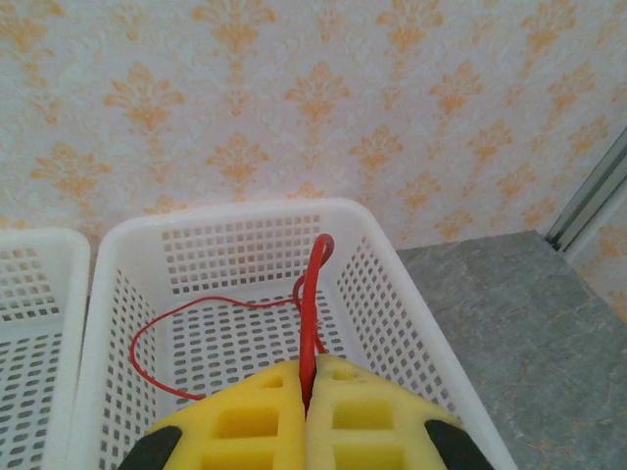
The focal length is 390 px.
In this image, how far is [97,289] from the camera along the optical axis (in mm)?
308

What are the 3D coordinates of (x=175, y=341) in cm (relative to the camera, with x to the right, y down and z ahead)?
(-13.4, 10.6, 38.7)

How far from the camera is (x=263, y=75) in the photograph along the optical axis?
12.32 inches

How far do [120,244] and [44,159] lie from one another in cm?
9.1

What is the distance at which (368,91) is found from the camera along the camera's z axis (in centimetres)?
34.9

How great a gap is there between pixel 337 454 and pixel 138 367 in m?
0.305

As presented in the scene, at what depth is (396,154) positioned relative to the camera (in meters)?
0.410

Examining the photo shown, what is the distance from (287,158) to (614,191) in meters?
0.453

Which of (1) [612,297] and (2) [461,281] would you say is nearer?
(2) [461,281]

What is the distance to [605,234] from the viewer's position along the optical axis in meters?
0.545

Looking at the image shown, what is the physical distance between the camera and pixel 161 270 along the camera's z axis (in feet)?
1.281

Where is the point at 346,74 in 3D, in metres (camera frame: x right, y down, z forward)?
(0.032, -0.139, 0.332)

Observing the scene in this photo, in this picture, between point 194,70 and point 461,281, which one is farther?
point 461,281

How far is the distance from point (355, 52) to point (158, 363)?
1.076 ft

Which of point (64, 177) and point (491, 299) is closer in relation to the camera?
point (64, 177)

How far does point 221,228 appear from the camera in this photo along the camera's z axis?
39.3 centimetres

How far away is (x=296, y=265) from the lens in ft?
1.462
